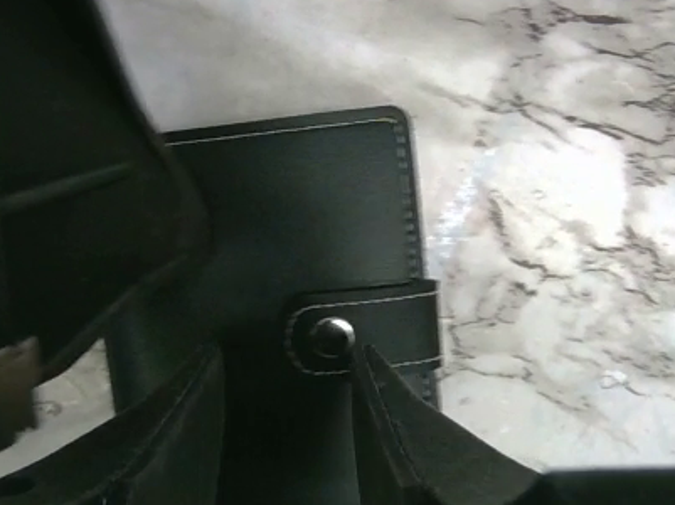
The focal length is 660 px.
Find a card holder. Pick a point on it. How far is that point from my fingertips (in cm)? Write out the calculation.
Where the fingertips would meet: at (285, 362), depth ~ 14.9 cm
Card holder: at (313, 271), depth ~ 15.7 cm
Forward = object depth - fingertip depth = 15.7 - 14.9 = 0.8 cm
Right of the fingertips ~ 0.6 cm
Down from the fingertips ~ -2.0 cm
Straight-line distance = sqrt(forward**2 + right**2 + down**2) = sqrt(0.8**2 + 0.6**2 + (-2.0)**2) = 2.2 cm
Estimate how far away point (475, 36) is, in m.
0.17
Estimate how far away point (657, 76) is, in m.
0.18
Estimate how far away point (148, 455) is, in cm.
8.6
